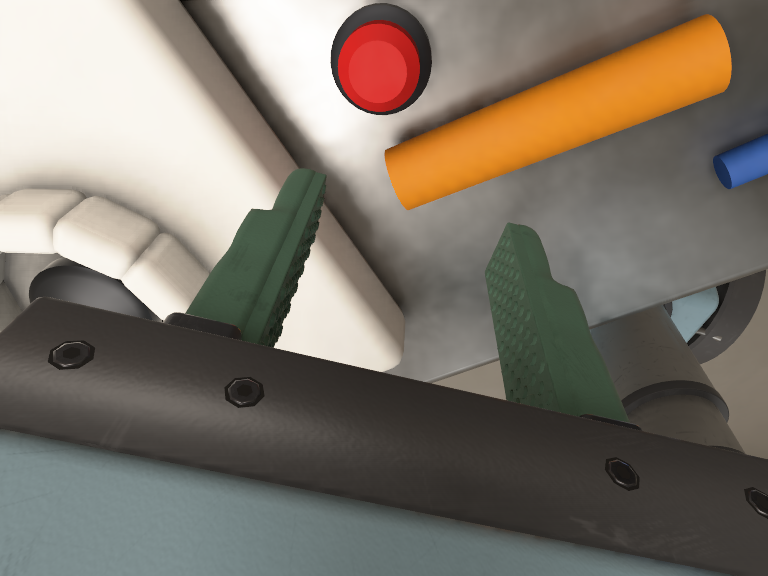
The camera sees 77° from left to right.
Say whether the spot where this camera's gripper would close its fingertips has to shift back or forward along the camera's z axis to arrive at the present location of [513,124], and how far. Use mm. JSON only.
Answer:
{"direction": "forward", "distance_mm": 85}

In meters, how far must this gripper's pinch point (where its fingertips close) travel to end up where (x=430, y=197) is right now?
0.12

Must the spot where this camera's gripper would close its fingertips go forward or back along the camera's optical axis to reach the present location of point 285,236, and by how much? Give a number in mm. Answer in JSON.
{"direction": "back", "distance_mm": 41}

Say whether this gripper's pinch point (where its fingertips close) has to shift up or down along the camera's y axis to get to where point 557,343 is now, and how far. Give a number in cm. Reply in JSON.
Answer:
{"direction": "down", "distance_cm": 3.2}

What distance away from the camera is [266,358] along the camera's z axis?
65 mm

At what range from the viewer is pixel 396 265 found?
33.0 centimetres

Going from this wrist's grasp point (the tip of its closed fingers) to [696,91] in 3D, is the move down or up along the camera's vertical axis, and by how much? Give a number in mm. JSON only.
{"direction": "up", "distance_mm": 70}

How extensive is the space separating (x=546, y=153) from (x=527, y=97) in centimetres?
2.9

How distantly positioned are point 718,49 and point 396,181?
153 mm

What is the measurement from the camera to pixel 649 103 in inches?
8.78

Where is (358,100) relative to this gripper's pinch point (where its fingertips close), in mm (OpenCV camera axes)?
(-21, -74, 91)

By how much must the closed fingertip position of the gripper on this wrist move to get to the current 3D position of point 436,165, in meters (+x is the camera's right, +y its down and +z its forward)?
(0.019, -0.044, 0.098)

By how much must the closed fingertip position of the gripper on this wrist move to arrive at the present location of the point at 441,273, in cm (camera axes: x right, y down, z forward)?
(3.1, 1.0, 18.0)

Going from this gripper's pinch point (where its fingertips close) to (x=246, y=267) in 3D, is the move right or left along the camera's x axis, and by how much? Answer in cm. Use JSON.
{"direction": "left", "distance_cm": 3.6}

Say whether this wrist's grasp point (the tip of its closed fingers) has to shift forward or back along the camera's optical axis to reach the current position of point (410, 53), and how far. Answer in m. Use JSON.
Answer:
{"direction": "forward", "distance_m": 0.076}

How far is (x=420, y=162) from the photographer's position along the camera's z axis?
9.87 inches

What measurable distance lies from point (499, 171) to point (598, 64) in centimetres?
6.5

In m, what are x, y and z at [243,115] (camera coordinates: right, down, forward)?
(-0.072, -0.088, 0.247)

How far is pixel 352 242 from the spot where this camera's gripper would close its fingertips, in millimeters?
164

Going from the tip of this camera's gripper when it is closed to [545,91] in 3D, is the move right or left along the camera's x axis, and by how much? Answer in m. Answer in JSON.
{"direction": "right", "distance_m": 0.070}
